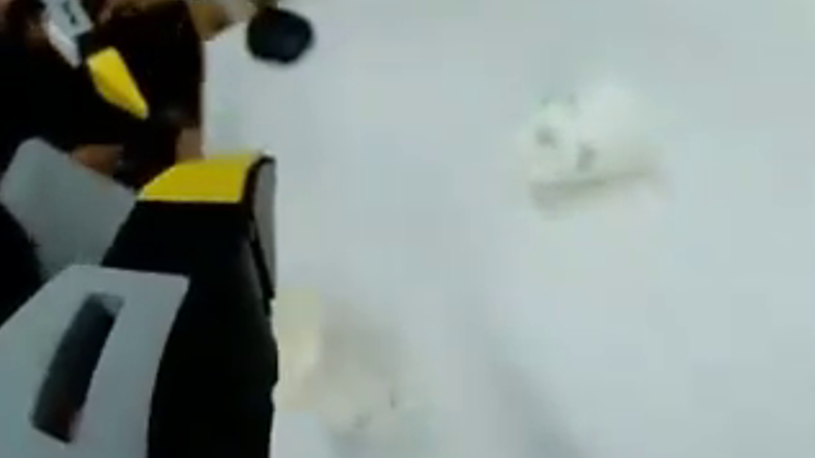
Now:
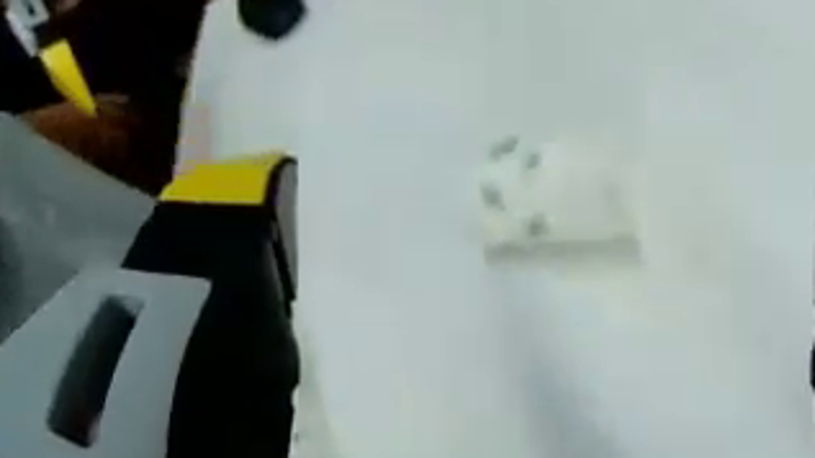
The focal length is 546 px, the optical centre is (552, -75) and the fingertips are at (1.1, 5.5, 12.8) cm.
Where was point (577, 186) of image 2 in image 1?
[615, 118]
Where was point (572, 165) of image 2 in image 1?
[612, 101]
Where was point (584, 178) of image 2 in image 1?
[620, 111]
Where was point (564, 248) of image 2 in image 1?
[601, 187]
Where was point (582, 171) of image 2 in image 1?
[617, 105]
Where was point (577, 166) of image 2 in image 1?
[617, 102]
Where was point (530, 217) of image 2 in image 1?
[580, 150]
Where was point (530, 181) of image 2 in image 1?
[577, 119]
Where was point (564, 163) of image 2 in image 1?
[605, 99]
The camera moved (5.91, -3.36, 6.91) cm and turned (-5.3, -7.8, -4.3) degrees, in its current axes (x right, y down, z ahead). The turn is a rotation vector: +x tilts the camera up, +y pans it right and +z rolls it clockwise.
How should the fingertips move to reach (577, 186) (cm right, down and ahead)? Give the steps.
Same point in image 1: (615, 118)
Lens distortion: too large to triangulate
Estimated depth ≈ 23.1 cm
Right of the camera ≈ 1.1 cm
Down from the camera ≈ 12.0 cm
Offset = (right, down, depth) − fingertips = (1.1, 12.0, 23.1) − (1.1, 5.5, 12.8) = (0.0, 6.5, 10.3) cm
Would closing now pinch that exact spot? no
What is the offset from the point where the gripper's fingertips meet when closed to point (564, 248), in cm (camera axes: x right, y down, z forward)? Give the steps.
Same point in image 1: (601, 187)
Lens distortion: too large to triangulate
Estimated depth ≈ 25.6 cm
Right of the camera ≈ 0.6 cm
Down from the camera ≈ 17.3 cm
Offset = (right, down, depth) − fingertips = (0.6, 17.3, 25.6) − (1.1, 5.5, 12.8) = (-0.5, 11.8, 12.8) cm
Would closing now pinch that exact spot? no
